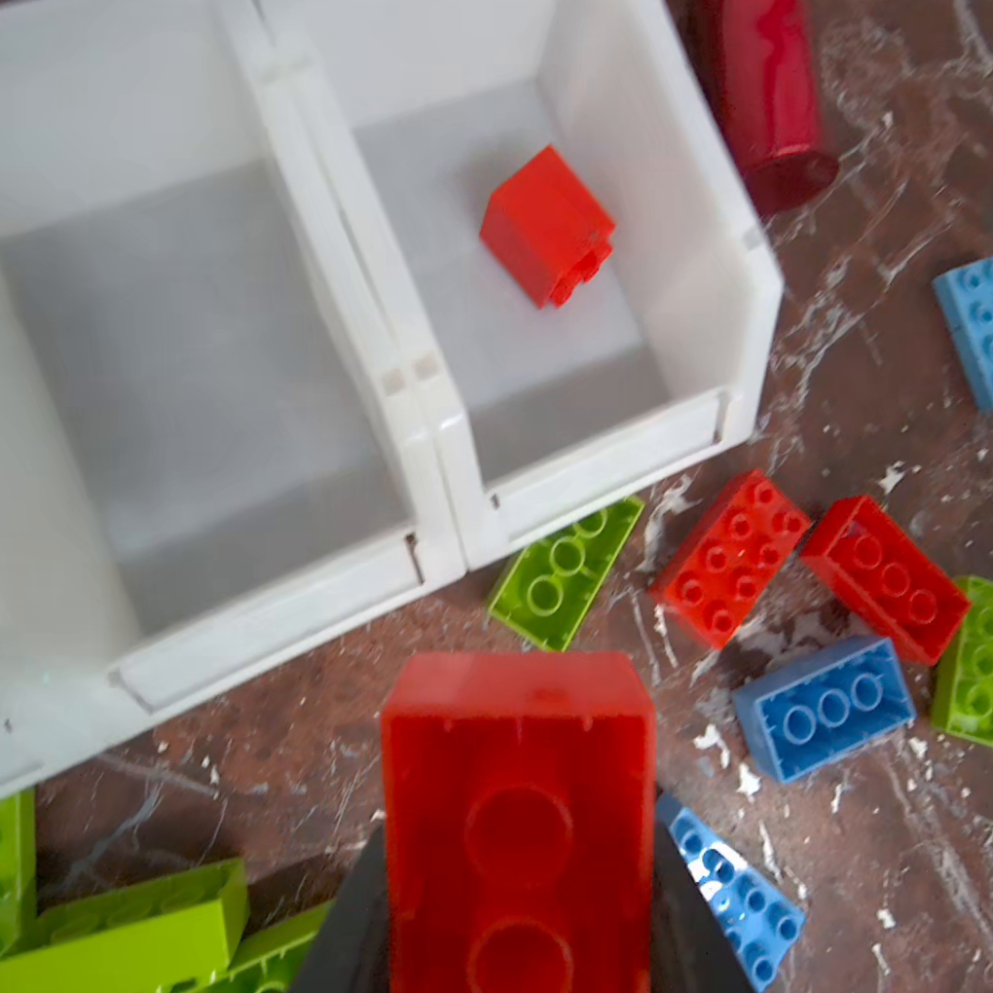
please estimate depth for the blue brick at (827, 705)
26.6 centimeters
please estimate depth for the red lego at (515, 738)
7.4 centimeters
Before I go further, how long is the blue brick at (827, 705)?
7.1 centimeters
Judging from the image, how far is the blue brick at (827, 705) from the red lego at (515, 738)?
23.5 centimeters
